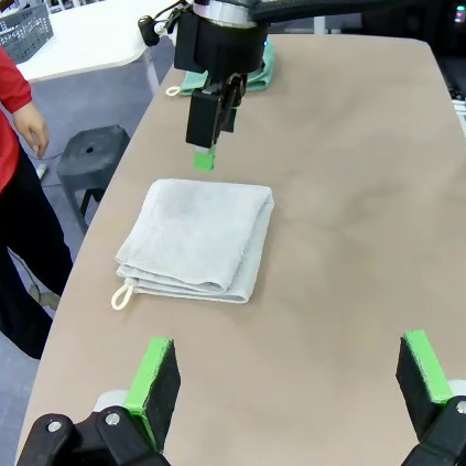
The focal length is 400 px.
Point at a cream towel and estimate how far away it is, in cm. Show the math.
Location: (198, 240)
Edges: (128, 234), (264, 245)
Apparent size = sqrt((264 - 128)^2 + (245 - 234)^2) = 136 px
Real size ≈ 19.1 cm
Depth = focal length * real size / apparent size = 400 * 19.1 / 136 = 56.2 cm
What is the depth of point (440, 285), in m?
0.478
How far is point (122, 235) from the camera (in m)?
0.554
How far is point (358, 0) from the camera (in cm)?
27.8
